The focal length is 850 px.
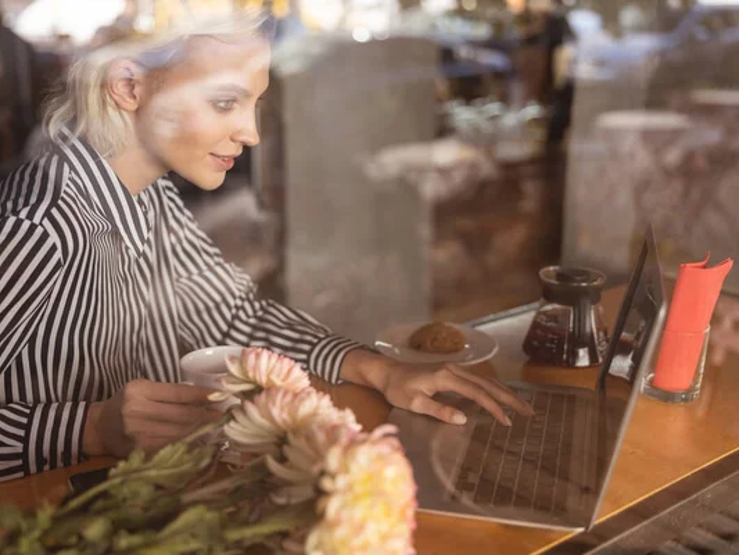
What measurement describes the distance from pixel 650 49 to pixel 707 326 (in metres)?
2.36

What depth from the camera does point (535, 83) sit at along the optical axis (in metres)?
4.14

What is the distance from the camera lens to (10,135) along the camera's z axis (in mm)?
1864

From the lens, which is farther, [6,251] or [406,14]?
[406,14]

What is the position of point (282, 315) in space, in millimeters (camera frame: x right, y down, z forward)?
(-149, 65, 1447)

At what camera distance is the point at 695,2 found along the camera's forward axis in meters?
3.17

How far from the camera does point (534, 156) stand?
4.19m

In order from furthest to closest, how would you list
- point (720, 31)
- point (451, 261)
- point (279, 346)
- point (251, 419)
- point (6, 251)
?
point (451, 261) → point (720, 31) → point (279, 346) → point (6, 251) → point (251, 419)

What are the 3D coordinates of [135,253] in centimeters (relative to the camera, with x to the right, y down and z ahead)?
(-35, -4, 125)

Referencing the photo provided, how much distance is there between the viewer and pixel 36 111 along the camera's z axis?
1200 millimetres

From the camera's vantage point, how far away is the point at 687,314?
1.24 metres

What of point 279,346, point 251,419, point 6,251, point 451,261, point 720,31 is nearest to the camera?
point 251,419

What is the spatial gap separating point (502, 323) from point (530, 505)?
1.95 ft

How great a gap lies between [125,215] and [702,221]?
89.6 inches

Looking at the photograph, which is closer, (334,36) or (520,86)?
(334,36)

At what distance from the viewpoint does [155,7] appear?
123cm

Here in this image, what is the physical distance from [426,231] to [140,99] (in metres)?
2.77

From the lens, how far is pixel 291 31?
125 inches

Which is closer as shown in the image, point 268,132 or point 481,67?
point 268,132

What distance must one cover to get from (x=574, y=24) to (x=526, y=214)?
89cm

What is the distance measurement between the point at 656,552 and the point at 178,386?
596mm

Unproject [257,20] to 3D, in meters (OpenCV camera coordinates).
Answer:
(-0.16, -0.37, 1.22)

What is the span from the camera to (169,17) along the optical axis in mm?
1224
